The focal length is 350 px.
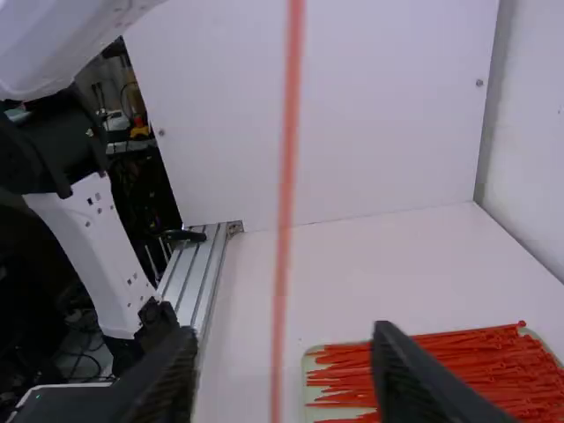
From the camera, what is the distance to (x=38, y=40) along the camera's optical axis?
234mm

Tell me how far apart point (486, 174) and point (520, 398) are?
0.580 meters

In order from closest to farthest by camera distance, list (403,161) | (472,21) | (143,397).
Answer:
(143,397) < (472,21) < (403,161)

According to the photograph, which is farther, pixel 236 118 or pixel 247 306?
pixel 236 118

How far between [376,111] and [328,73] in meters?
0.143

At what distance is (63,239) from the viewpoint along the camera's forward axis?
0.343 metres

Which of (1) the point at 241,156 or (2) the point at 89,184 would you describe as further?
(1) the point at 241,156

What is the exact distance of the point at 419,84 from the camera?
0.768m

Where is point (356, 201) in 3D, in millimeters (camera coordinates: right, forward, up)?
(192, 906, 37)

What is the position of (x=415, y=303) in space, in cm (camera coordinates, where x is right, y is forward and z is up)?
(24.6, 64.1, -16.4)

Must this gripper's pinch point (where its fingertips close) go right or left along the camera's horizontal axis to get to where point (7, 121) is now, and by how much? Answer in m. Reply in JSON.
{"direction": "left", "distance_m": 0.221}

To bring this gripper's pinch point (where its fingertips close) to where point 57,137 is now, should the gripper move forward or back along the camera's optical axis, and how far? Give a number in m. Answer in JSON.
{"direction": "forward", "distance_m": 0.211}

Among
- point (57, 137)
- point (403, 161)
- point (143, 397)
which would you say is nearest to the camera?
point (143, 397)

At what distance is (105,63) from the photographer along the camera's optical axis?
161.2cm

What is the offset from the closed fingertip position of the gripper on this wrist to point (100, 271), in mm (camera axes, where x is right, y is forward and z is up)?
(-191, 264, -24)

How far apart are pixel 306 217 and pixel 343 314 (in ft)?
1.106

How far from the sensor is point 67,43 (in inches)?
9.11

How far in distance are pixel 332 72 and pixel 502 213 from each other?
0.528 metres

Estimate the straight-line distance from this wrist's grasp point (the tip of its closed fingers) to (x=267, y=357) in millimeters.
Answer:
531

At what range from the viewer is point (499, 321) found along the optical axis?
58.0 centimetres

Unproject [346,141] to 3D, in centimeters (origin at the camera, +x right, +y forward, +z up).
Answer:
(15.2, 82.9, 17.8)

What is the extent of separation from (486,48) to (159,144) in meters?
0.759

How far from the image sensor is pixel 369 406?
48.4 centimetres

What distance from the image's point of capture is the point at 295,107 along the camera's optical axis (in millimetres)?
787

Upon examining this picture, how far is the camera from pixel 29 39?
0.770 ft

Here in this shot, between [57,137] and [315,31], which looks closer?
[57,137]

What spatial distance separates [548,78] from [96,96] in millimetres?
1740
